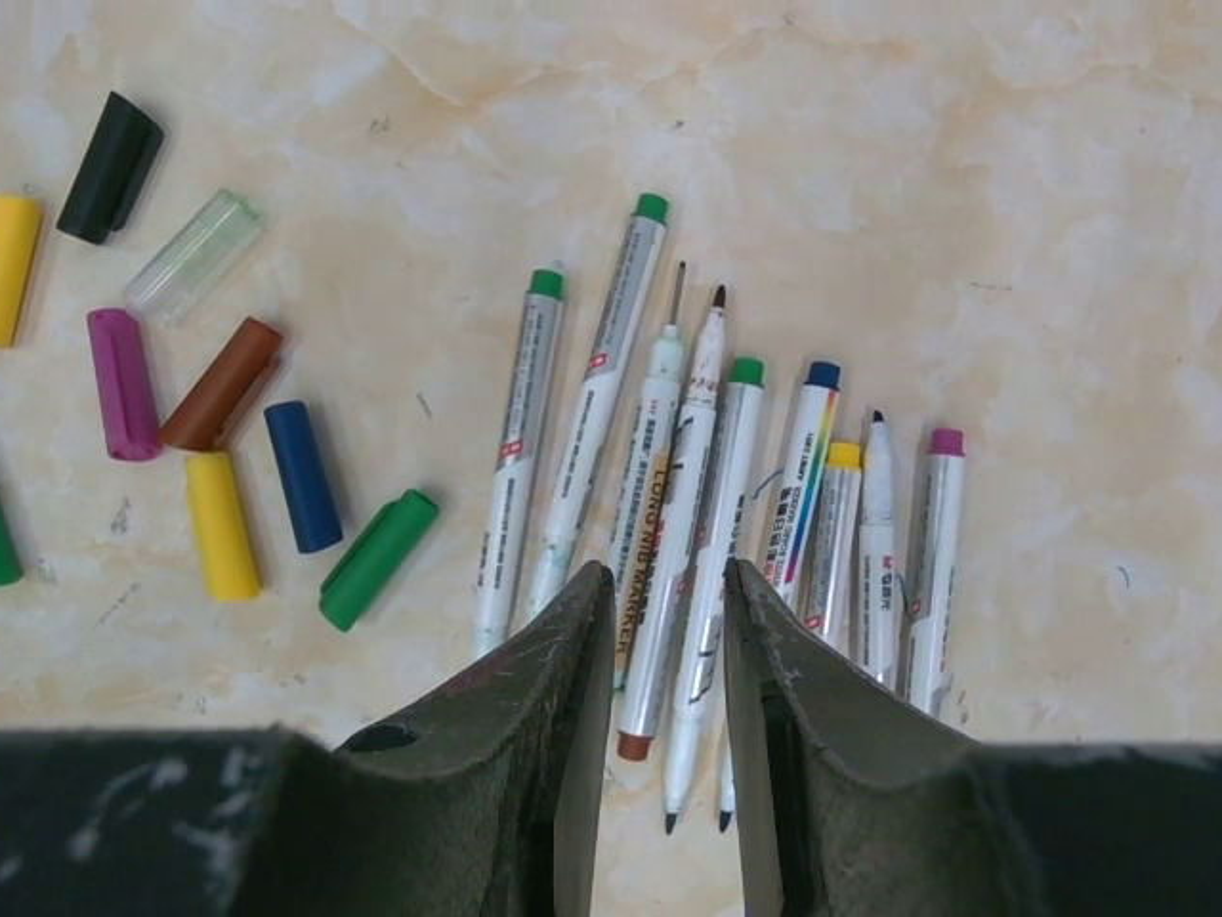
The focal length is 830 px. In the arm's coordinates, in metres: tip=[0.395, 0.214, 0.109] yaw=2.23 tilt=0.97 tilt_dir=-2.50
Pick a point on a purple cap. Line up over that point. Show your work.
Purple cap: pixel (115, 329)
Going straight down, the gripper lands at: (663, 567)
Offset right in the image: about -0.151 m
Offset up in the image: about 0.064 m
Image right, in the arm's axes = (cos(yaw), sin(yaw)) = (cos(2.23), sin(2.23)) = (-0.612, 0.790)
Image up, in the arm's axes = (-sin(yaw), cos(yaw)) = (-0.790, -0.612)
Move = offset right * image right + offset up * image up = -0.151 * (-0.612, 0.790) + 0.064 * (-0.790, -0.612) = (0.042, -0.158) m
Goal = tip + move = (0.395, 0.214) + (0.042, -0.158) = (0.437, 0.056) m
Distance to move = sqrt(0.042^2 + (-0.158)^2) = 0.163 m
Lined up to begin with (within 0.02 m)? 0.163 >= 0.02, so no
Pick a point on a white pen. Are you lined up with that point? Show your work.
White pen: pixel (743, 386)
Going straight down, the gripper lands at: (663, 567)
Offset right in the image: about 0.022 m
Offset up in the image: about 0.051 m
Image right, in the arm's axes = (cos(yaw), sin(yaw)) = (cos(2.23), sin(2.23)) = (-0.612, 0.790)
Image up, in the arm's axes = (-sin(yaw), cos(yaw)) = (-0.790, -0.612)
Move = offset right * image right + offset up * image up = 0.022 * (-0.612, 0.790) + 0.051 * (-0.790, -0.612) = (-0.054, -0.014) m
Goal = tip + move = (0.395, 0.214) + (-0.054, -0.014) = (0.341, 0.200) m
Distance to move = sqrt((-0.054)^2 + (-0.014)^2) = 0.056 m
Lined up (within 0.02 m)? 0.056 >= 0.02, so no
